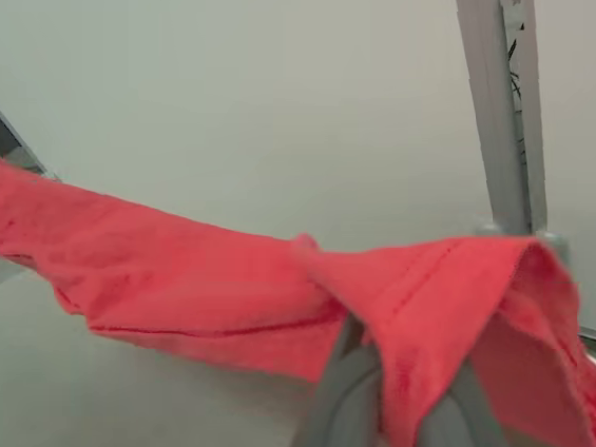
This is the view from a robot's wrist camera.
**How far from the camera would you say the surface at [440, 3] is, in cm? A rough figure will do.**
~46 centimeters.

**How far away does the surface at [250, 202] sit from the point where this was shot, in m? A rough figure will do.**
~0.85 meters.

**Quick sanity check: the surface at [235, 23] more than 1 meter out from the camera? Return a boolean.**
False

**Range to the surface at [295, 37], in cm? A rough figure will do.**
~59 centimeters.

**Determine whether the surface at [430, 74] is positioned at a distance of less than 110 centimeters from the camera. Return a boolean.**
True

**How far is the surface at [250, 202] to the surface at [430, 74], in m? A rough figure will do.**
~0.41 meters.

